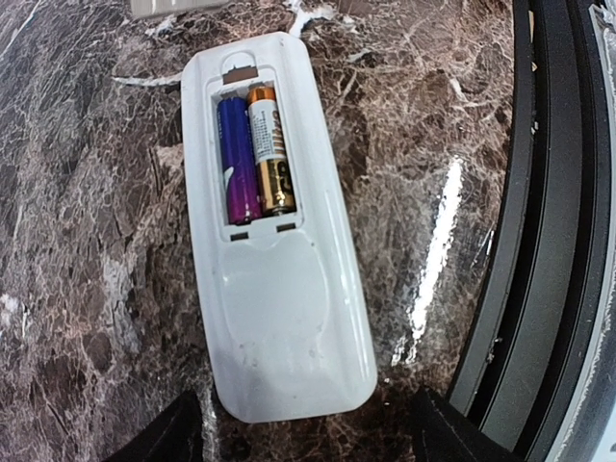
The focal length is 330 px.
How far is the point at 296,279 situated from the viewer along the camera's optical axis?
8.8 centimetres

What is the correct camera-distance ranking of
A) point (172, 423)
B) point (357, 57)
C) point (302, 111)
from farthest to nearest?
point (357, 57) > point (302, 111) > point (172, 423)

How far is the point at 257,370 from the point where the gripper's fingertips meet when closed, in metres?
0.022

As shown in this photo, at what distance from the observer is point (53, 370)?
0.364 feet

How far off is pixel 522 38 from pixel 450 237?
11.4 centimetres

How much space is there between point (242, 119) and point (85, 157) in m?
0.083

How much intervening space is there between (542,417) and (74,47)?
0.295m

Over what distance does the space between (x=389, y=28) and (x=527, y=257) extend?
0.111m

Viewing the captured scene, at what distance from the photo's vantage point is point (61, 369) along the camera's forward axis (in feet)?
0.363

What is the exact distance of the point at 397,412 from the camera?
0.321 ft

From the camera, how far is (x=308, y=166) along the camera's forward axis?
3.65 inches

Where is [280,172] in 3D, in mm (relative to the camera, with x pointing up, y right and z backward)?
(18, -6, -96)

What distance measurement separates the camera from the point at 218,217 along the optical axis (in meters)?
0.094

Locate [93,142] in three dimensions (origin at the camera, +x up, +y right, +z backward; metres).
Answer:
(0.041, -0.094, -0.127)

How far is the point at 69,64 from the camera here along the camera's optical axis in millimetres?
140

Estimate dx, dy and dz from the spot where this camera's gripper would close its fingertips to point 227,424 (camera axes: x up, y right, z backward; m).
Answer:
(-0.014, -0.028, -0.009)

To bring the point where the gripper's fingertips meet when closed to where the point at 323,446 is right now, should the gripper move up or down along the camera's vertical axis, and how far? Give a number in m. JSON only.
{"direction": "down", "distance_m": 0.020}

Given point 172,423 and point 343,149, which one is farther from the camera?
point 343,149

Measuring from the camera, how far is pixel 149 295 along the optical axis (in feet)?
0.369

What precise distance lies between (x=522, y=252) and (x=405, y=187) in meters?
0.051

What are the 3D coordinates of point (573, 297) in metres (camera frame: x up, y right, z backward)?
(-0.026, 0.107, -0.097)

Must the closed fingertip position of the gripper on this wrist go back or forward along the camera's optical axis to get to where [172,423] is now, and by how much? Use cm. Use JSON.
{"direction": "back", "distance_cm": 2.2}

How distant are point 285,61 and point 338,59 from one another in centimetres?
3.1

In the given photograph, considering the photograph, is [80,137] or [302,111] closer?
[302,111]

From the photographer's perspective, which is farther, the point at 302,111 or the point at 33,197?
the point at 33,197

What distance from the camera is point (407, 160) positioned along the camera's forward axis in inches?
4.43

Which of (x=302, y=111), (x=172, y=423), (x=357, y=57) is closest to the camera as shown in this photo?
(x=172, y=423)
